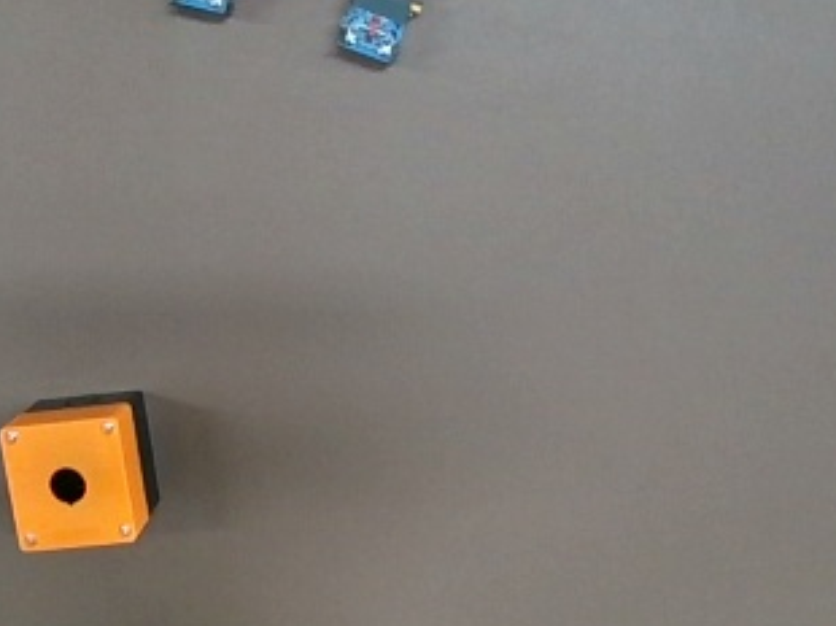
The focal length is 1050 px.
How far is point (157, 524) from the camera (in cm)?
68.9
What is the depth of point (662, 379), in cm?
65.7
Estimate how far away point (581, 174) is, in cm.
63.7
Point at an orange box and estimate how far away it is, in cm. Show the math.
Location: (79, 457)
Edges: (70, 397), (89, 547)
Size in pixels = sqrt((89 - 70)^2 + (547 - 397)^2) = 151 px
Physical size: about 9.2 cm
Depth = focal length * physical size / size in pixels = 1050 * 9.2 / 151 = 64.0 cm
